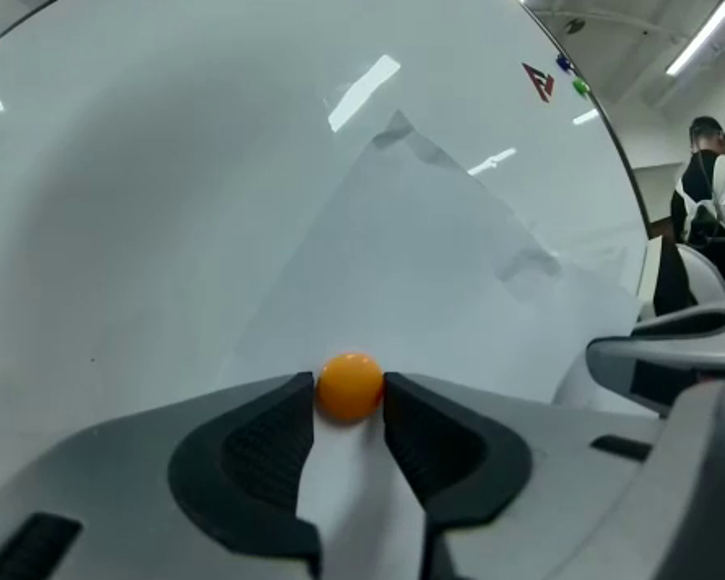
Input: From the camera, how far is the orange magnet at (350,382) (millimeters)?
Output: about 111mm
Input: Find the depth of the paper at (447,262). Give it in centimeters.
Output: about 12.7cm
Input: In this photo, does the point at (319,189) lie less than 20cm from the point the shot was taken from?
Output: yep
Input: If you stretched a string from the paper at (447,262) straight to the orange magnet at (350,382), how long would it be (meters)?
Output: about 0.078m
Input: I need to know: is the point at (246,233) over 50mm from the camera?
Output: yep
